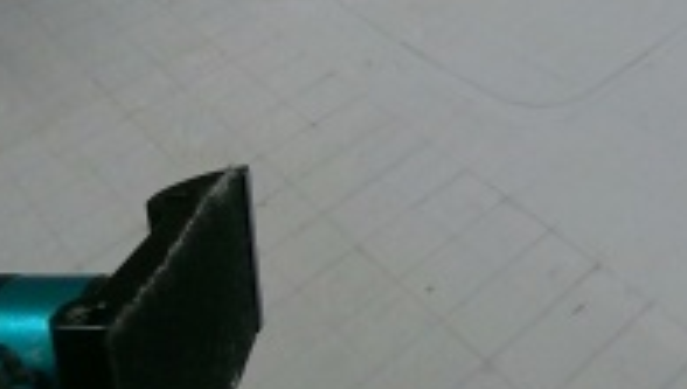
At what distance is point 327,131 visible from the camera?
28.4cm

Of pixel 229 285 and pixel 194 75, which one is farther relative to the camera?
pixel 194 75

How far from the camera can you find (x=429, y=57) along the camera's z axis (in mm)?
305

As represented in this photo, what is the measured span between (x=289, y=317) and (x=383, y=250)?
0.036 m

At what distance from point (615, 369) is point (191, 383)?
0.149 metres

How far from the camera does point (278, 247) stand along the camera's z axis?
250 millimetres

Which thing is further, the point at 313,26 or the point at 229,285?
the point at 313,26

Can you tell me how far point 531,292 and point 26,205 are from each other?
0.589ft

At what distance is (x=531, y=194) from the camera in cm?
24.7

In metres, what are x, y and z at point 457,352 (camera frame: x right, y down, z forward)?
(0.032, 0.044, 0.212)

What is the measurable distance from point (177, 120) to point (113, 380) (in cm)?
24.0

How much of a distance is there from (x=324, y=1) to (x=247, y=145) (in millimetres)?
94

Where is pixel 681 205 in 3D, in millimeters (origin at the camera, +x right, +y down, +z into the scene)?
(109, 3, 233)

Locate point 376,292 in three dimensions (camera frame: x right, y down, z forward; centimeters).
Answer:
(1.1, 3.0, 23.1)

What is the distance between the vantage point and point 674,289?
21.3cm

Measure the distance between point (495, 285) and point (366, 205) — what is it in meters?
0.054

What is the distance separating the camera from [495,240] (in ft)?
0.776

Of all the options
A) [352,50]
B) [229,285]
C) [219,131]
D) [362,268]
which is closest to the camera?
[229,285]

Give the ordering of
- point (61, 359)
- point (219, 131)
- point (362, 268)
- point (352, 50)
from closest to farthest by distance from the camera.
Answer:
point (61, 359) → point (362, 268) → point (219, 131) → point (352, 50)

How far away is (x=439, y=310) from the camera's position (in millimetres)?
222

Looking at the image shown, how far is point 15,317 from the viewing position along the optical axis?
0.080 metres

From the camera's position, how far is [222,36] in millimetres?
338
